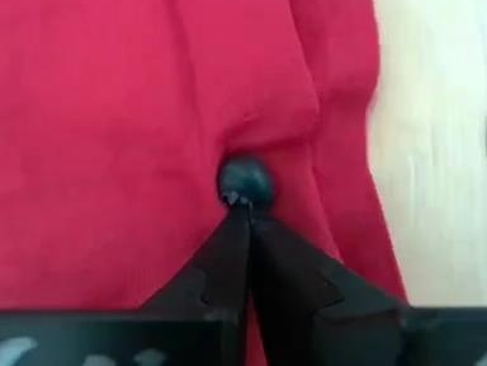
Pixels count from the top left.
offset from gripper axis to the small dark round berry ... left by 0.0 centimeters, up by 1.1 centimeters
